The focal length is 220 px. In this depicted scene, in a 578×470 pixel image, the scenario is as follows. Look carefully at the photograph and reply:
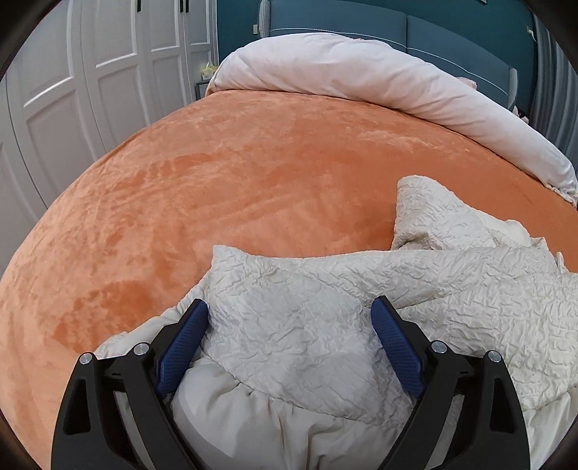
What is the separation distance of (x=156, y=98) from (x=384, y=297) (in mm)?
1501

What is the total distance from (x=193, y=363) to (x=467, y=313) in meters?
0.139

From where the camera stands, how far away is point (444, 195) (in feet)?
0.458

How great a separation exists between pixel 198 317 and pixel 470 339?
0.140 meters

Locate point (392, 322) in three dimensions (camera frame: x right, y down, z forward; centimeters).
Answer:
(4.5, 3.5, 8.7)

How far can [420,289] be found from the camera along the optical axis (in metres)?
0.108

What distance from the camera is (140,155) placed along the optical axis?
11.02 inches

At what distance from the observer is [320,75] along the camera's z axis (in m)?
0.530

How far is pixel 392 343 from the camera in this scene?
0.083 meters

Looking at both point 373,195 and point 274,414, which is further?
point 373,195

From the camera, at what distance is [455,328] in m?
0.088

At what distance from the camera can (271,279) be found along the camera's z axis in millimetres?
122

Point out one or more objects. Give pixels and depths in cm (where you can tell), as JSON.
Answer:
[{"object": "pale rolled duvet", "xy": [361, 72], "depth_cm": 48.6}, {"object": "blue headboard", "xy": [433, 32]}]

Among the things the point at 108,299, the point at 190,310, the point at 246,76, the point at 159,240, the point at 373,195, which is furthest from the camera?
the point at 246,76

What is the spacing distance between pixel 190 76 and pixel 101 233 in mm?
1624

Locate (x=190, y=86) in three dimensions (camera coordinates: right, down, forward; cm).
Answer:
(-71.6, -112.5, 120.2)

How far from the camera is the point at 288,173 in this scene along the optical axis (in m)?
0.236

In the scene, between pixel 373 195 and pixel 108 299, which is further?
pixel 373 195
